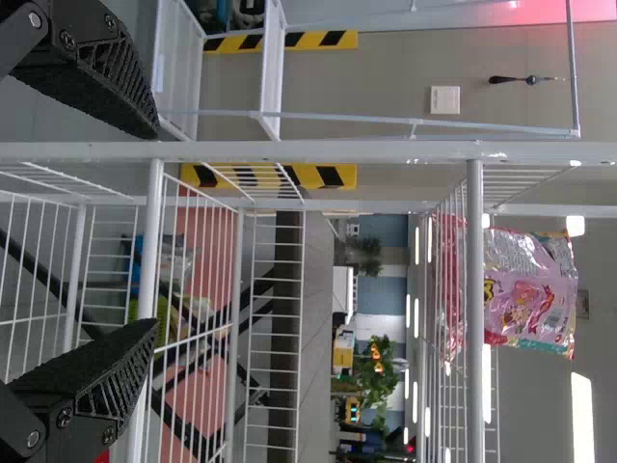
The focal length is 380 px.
Report the depth value at the spot at (x=374, y=103). In meters, please.
1.63
In this picture, how far from the camera is the spot at (x=523, y=65) (meters)?
1.56
how far is the spot at (x=374, y=103) from the spot at (x=358, y=37) in real life
In meters, please.
0.32
distance from the spot at (x=564, y=111) to the spot at (x=386, y=93) (meters)?
0.71
